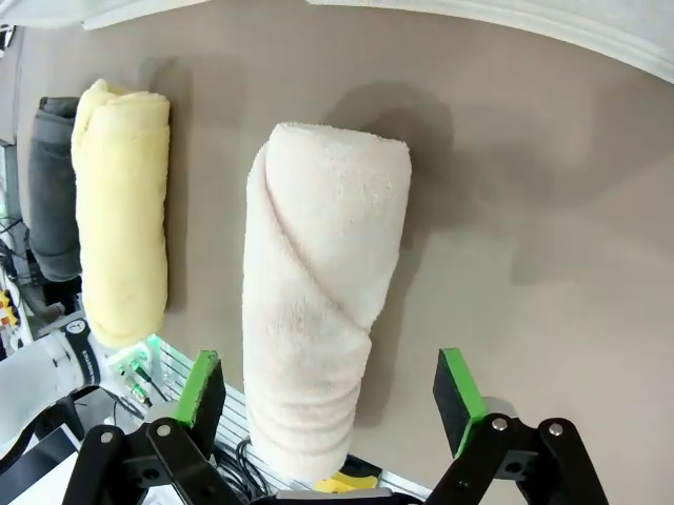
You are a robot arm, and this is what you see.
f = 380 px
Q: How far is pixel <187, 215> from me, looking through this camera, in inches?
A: around 12 in
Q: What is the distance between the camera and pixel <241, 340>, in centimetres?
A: around 30 cm
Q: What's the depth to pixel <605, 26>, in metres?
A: around 0.12 m
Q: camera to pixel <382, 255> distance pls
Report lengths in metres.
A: around 0.17 m
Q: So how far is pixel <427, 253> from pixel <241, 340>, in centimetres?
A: around 17 cm
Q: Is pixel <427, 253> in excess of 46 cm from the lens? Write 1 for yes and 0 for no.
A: 0
